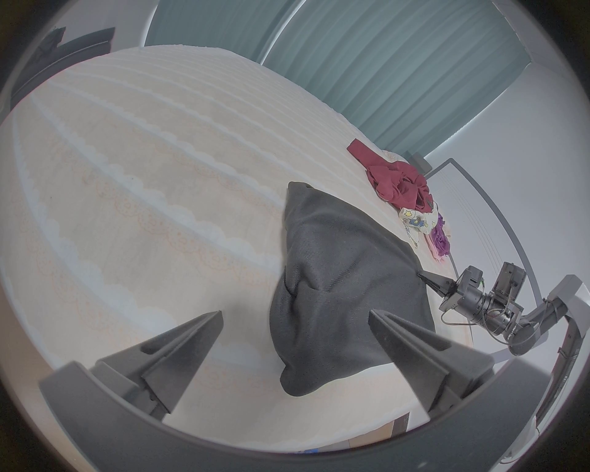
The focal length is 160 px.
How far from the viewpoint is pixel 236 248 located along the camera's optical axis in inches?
5.00

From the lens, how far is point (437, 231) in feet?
1.657

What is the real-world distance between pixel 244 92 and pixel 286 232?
0.403 meters

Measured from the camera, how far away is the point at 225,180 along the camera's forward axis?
0.154 metres

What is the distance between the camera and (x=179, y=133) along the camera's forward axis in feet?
0.483

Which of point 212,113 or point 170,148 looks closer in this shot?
point 170,148

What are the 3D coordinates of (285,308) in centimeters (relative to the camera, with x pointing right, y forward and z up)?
(-0.7, 11.8, -5.7)

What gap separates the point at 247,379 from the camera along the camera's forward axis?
0.273ft

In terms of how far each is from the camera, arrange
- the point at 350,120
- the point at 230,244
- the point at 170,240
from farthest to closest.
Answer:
the point at 350,120, the point at 230,244, the point at 170,240

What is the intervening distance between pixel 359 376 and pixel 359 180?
38.8 cm

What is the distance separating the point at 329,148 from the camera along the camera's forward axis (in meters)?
0.370

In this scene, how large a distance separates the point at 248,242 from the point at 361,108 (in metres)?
1.635

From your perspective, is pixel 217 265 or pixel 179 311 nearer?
pixel 179 311

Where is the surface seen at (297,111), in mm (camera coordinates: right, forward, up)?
(9, 427, 397)

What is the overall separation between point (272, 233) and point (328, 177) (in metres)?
0.184

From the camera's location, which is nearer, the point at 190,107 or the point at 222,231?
the point at 222,231

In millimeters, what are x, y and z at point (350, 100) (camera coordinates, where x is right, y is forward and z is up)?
(484, 1083, 1184)

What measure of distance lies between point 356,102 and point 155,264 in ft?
5.512

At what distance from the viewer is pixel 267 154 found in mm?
215

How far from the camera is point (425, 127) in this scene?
1.079m

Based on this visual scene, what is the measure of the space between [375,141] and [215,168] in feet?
5.681

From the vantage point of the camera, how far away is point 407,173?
530 mm

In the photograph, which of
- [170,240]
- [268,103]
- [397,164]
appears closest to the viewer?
[170,240]
